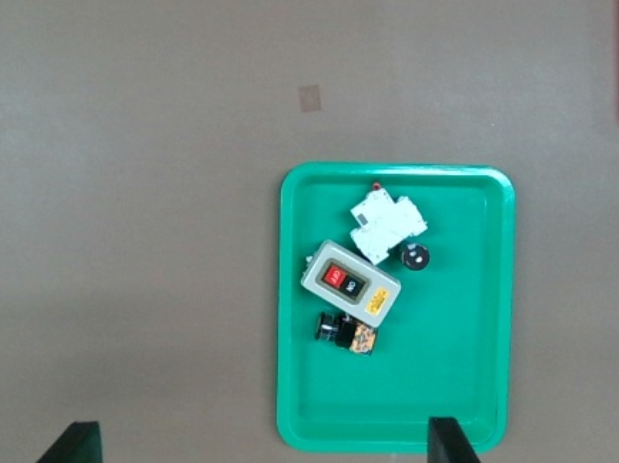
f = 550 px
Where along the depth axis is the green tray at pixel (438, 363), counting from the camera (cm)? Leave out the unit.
65.2
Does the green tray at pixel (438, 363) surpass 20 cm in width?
Yes
